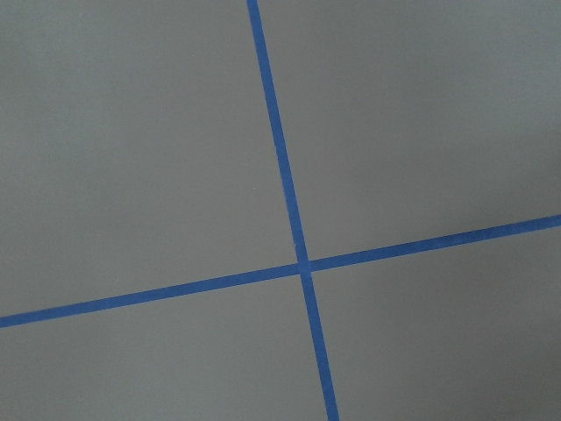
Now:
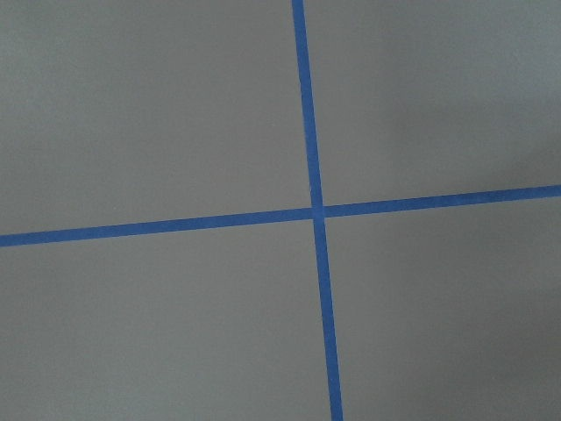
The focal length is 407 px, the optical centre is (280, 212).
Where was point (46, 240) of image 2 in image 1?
[58, 315]
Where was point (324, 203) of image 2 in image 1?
[309, 258]
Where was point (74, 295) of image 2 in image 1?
[87, 364]
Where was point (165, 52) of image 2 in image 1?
[150, 133]
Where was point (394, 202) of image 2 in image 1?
[376, 250]
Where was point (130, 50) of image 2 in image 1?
[119, 135]
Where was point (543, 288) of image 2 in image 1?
[534, 323]
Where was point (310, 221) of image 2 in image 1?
[298, 276]
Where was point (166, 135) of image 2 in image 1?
[158, 208]
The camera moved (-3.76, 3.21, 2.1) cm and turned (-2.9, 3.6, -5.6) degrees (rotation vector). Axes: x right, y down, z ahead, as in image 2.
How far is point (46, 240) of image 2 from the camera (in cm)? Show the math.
Same point in image 1: (58, 315)
Lens distortion: small
Corrected for the turn = (58, 315) rotated by (2.9, -3.6, 5.6) degrees = (18, 273)
Shift in y = 273 - 240 = 33 px
Pixels from centre = 273 - 212 = 61 px
Depth = (focal length · move down - pixels from centre · move ahead) / shift = (407 · 3.21 - 61 · 2.1) / 33 = (1306.47 - 128.1) / 33 = 1178.37 / 33 = 35.7 cm
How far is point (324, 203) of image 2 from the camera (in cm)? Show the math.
Same point in image 1: (309, 258)
Lens distortion: small
Corrected for the turn = (309, 258) rotated by (2.9, -3.6, 5.6) degrees = (280, 239)
Shift in x = 280 - 324 = -44 px
Pixels from centre = 280 - 280 = 0 px
Depth = (focal length · move right - pixels from centre · move ahead) / shift = (407 · (-3.76) - 0 · 2.1) / (-44) = (-1530.32 - 0) / (-44) = -1530.32 / (-44) = 34.8 cm
